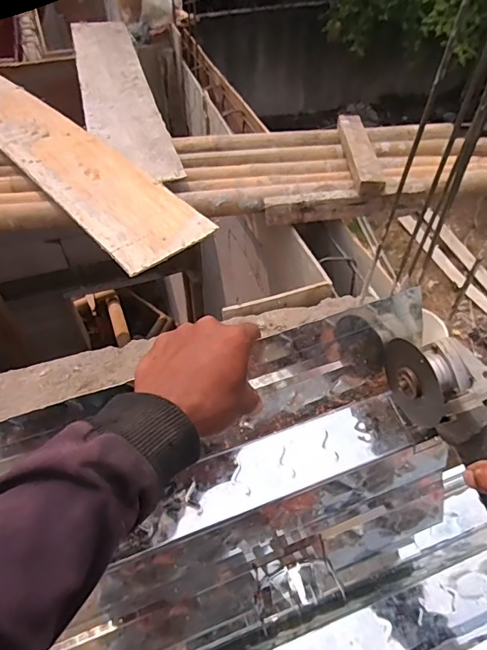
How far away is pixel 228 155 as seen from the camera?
1.154 metres

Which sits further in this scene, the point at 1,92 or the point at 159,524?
the point at 1,92

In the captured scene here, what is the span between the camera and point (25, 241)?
81.70 inches

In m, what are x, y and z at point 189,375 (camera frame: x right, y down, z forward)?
(-0.038, 0.036, 0.321)

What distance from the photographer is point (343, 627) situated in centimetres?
51.2

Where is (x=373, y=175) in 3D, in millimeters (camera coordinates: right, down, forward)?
(287, -329, 1011)

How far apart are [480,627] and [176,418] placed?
1.568 ft

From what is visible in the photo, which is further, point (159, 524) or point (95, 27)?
point (95, 27)

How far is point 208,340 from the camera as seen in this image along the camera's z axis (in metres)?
0.343

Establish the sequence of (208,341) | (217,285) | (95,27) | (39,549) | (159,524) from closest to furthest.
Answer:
(39,549) < (208,341) < (159,524) < (95,27) < (217,285)

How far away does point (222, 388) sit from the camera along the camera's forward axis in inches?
12.73

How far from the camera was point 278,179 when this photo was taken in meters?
1.093

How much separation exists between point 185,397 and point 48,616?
14.0 cm

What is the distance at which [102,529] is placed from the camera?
23.9cm

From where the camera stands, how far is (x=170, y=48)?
69.20 inches

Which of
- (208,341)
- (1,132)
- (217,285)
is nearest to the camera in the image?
(208,341)

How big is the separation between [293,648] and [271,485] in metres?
0.232

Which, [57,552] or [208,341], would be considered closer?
[57,552]

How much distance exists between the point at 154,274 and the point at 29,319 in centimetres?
68.9

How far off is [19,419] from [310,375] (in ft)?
0.836

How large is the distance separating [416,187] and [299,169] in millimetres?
290

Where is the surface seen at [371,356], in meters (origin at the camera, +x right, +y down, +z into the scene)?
(0.125, 0.030, 0.447)

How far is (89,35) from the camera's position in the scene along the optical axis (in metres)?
1.665
